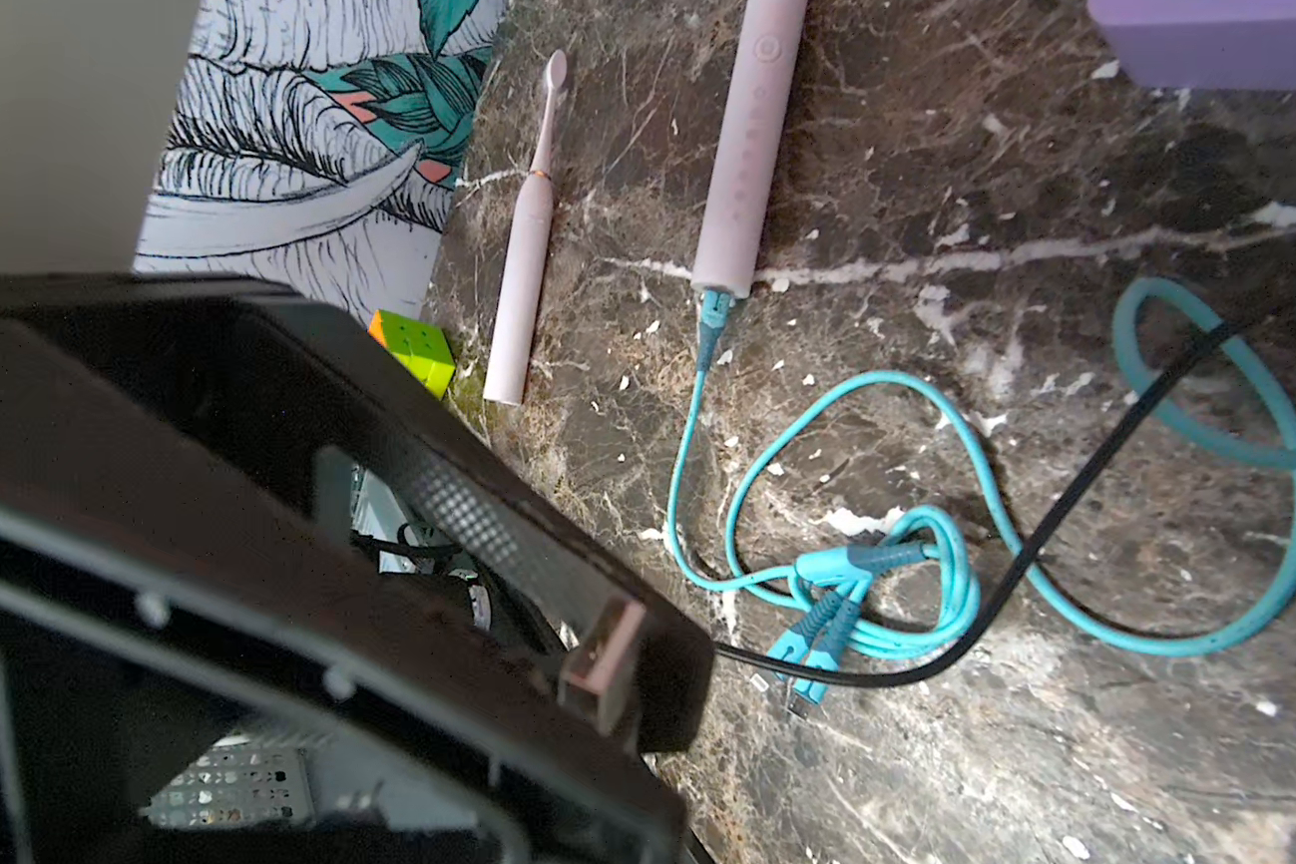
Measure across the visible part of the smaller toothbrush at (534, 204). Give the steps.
True span ≈ 21.3 cm
Edges: (501, 404), (560, 51)
Span in the image = √((560 - 501)² + (404 - 51)²) = 358 px
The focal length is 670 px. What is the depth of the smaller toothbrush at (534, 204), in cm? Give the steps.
Depth = focal length × true span / span in the image = 670 × 21.3 / 358 = 39.9 cm
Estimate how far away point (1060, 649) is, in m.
0.174
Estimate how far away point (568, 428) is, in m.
0.375
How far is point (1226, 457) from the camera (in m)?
0.152
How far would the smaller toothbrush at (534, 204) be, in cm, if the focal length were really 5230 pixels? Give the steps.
Depth = focal length × true span / span in the image = 5230 × 21.3 / 358 = 311.2 cm
